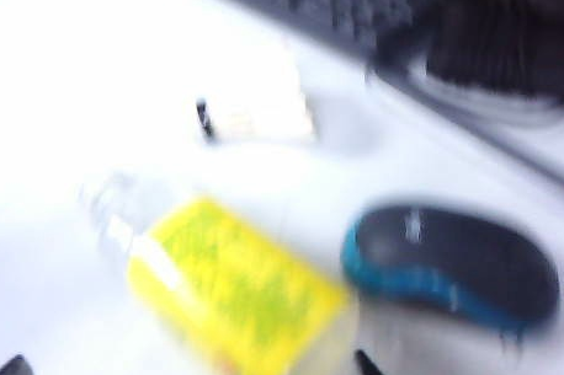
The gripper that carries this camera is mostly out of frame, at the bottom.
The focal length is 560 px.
how far is the bottle in front of gripper along the direction its pointing
Measure in centimeters. Leave out the unit. -> 8.7
How far does the bottle sit to either side of the jaws in centimeters? Leave out the unit. Count right as positive. -> 0.5
Lateral shift needed to align the end effector with the mouse in centimeters? Leave out the unit. Positive means right. -> 9.5
what is distance of the mouse to the camera
Measure in centimeters. Leave out the unit. -> 24.4
